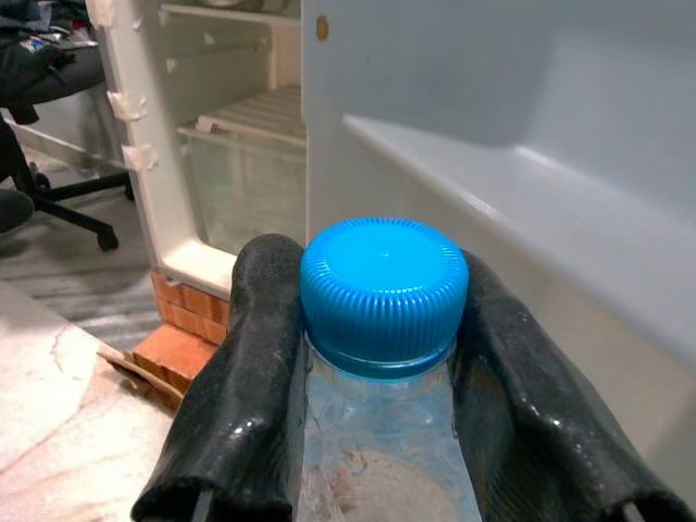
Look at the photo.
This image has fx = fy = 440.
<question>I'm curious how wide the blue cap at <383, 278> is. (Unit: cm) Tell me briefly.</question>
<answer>The width across the blue cap at <383, 278> works out to 2.7 cm.</answer>
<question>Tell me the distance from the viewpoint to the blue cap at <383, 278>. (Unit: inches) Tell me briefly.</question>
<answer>The z-distance from the camera to the blue cap at <383, 278> is 2.7 in.</answer>
